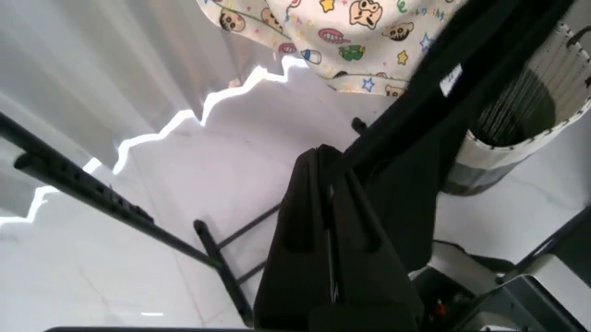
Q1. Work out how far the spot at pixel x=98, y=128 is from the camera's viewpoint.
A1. That's 1070 mm.

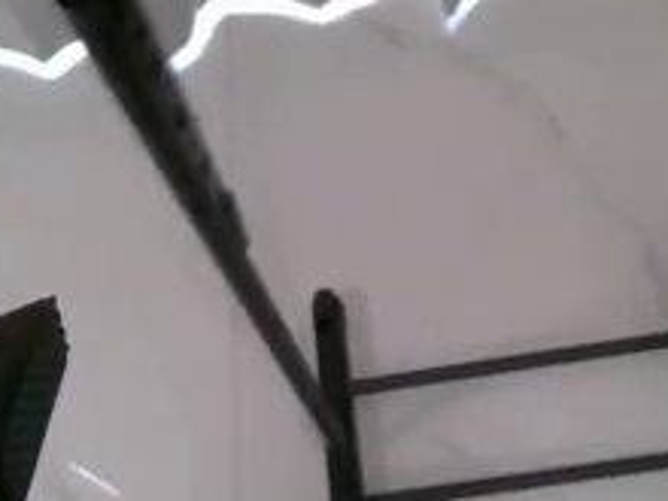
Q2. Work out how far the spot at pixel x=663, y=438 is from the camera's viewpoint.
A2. That's 1081 mm.

